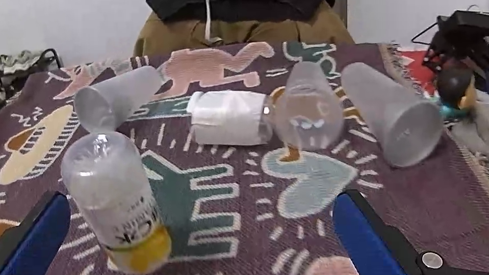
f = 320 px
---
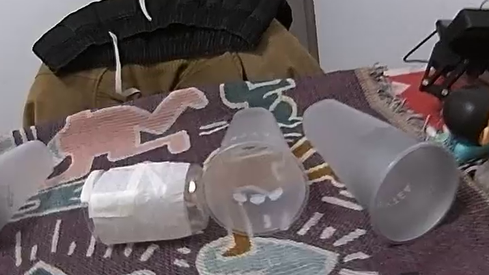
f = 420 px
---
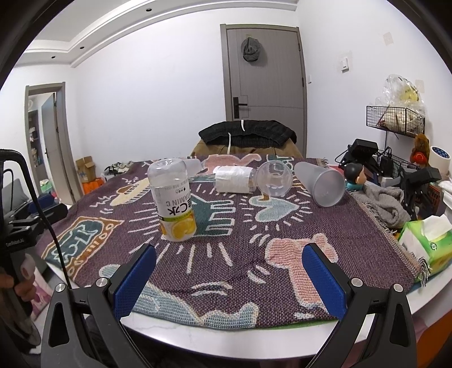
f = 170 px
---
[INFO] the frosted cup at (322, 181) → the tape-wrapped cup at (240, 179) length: 18.8 centimetres
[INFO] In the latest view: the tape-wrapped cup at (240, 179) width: 9.0 centimetres
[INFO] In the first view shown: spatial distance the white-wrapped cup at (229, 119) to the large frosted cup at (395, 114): 19.4 centimetres
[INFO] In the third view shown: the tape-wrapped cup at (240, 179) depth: 41.0 centimetres
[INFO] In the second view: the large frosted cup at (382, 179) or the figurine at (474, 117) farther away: the figurine
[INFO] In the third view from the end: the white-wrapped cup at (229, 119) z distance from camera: 37.6 centimetres
